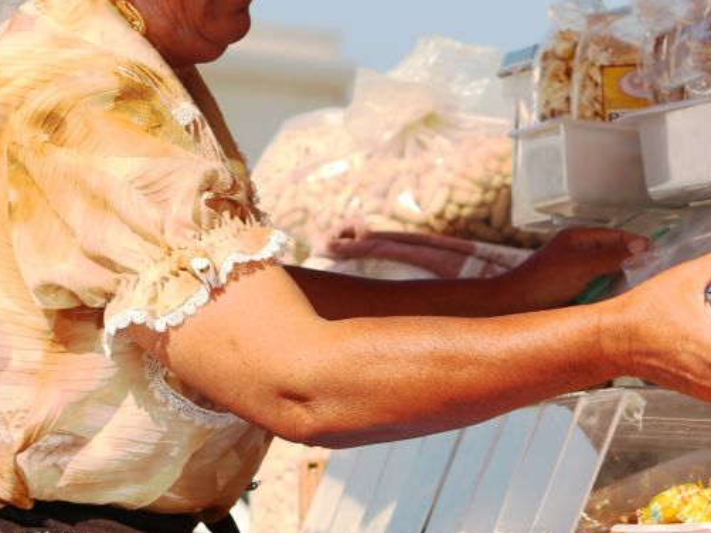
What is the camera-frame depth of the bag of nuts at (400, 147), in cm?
564.9
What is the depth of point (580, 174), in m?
4.989
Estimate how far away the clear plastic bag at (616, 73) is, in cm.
499.3
